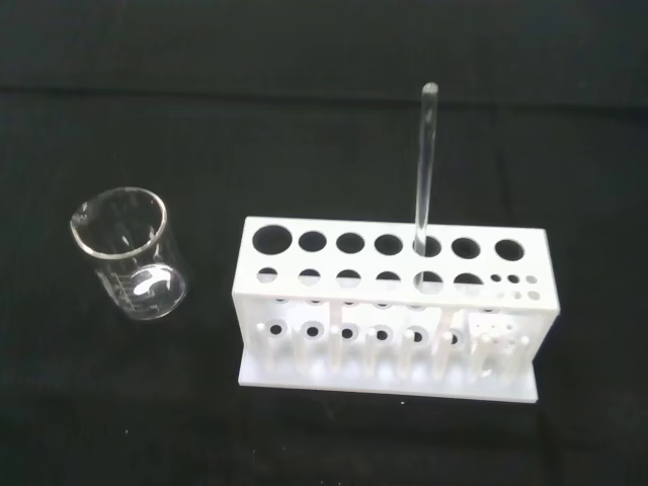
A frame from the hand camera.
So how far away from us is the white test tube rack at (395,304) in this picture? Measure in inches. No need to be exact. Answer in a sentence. The camera is separated from the white test tube rack at (395,304) by 17 inches.
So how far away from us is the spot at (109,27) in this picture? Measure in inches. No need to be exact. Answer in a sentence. The camera is separated from the spot at (109,27) by 31 inches.
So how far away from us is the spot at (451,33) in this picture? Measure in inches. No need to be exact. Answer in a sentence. The camera is separated from the spot at (451,33) by 30 inches.
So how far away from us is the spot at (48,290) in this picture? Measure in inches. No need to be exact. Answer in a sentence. The camera is separated from the spot at (48,290) by 21 inches.
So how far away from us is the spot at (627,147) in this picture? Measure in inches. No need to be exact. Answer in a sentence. The camera is separated from the spot at (627,147) by 25 inches.
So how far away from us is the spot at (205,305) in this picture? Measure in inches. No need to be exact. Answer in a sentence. The camera is separated from the spot at (205,305) by 21 inches.
